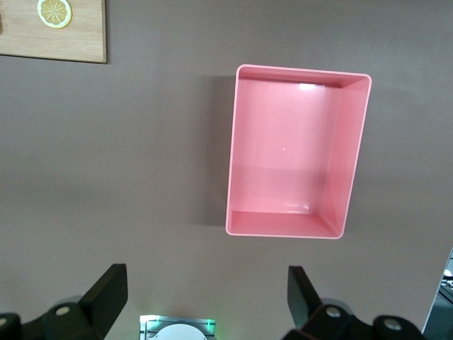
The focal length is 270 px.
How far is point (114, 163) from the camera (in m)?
0.599
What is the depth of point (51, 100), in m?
0.559
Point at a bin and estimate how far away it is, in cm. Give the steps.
Pixel: (351, 156)
Endpoints: (230, 149), (357, 159)
Size in the image = √((357 − 230)² + (159 − 149)²) = 127 px
True size ≈ 25.5 cm
Distance = focal length × true size ÷ size in the image = 270 × 25.5 ÷ 127 = 54.2 cm
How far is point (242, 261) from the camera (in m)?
0.672
